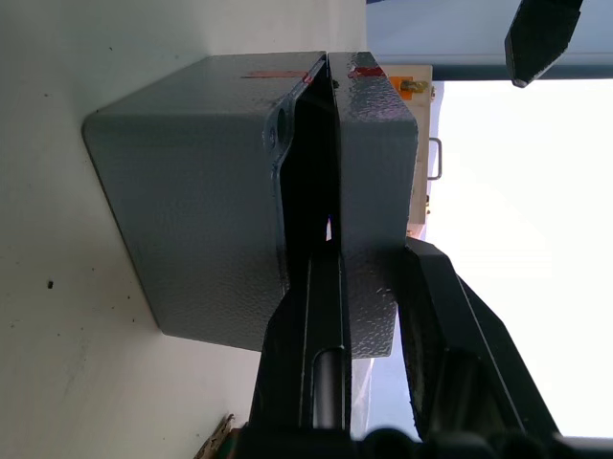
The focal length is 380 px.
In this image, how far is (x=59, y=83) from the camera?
7.8 cm

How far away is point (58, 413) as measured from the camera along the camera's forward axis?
0.277 feet

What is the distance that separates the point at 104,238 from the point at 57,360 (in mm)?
29

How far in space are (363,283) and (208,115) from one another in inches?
2.13

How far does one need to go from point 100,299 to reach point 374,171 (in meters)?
0.074

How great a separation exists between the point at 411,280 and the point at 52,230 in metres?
0.078

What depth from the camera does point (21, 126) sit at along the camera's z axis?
0.070 metres

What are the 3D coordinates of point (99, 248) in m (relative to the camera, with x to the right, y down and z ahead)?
(-0.051, 0.005, 0.092)

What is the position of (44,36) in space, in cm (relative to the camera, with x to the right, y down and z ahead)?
(-5.2, -3.8, 7.3)

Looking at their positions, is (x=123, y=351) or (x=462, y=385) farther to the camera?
(x=123, y=351)

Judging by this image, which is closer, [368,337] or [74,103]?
[74,103]

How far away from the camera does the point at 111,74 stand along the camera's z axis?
0.092 meters

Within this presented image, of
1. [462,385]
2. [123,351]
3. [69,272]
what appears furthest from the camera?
[123,351]

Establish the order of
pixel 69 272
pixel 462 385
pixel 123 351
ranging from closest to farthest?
1. pixel 462 385
2. pixel 69 272
3. pixel 123 351

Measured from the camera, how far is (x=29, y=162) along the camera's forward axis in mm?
72

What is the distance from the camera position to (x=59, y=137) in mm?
79

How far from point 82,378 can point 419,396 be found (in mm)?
78

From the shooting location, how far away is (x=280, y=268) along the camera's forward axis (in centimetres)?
9.0

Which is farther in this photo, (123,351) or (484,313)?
(123,351)

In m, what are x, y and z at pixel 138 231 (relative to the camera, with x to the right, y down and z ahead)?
(-0.041, 0.001, 0.092)

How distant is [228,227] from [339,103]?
0.039m

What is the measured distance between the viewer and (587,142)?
2.607 feet

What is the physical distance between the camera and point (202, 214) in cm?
8.6
